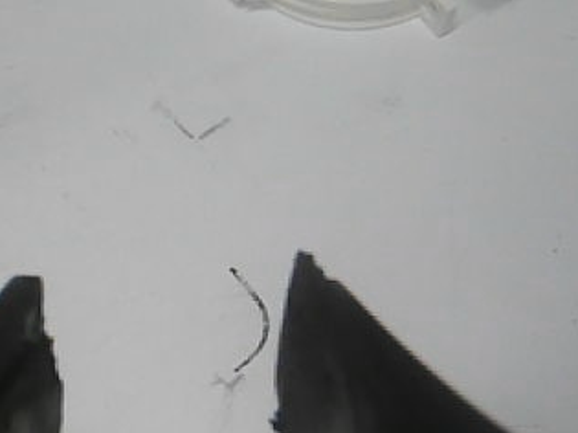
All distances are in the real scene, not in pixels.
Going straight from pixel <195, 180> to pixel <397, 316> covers 99mm.
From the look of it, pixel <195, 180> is 383mm from the camera.
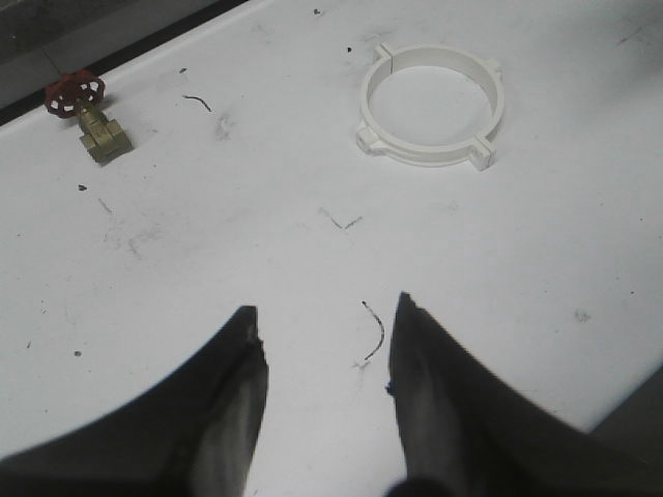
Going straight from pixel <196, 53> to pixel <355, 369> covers 341mm.
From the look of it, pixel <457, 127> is 436mm from the camera.
